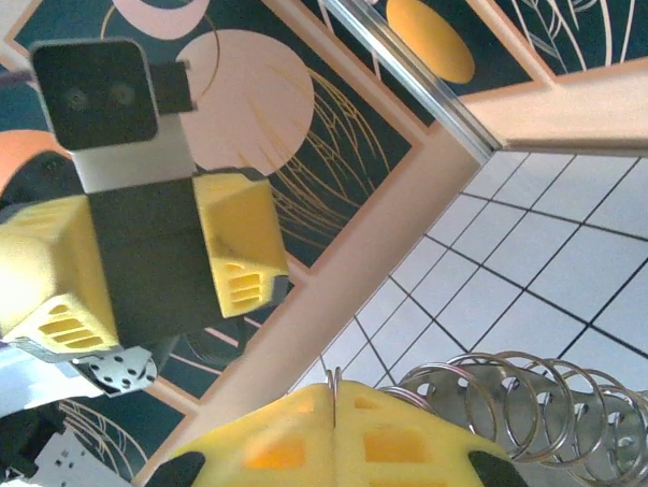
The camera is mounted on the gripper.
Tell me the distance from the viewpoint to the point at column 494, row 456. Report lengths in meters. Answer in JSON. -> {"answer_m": 0.061}
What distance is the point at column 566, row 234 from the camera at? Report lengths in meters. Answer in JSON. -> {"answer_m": 0.497}
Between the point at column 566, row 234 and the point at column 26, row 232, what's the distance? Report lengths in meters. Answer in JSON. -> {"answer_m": 0.530}
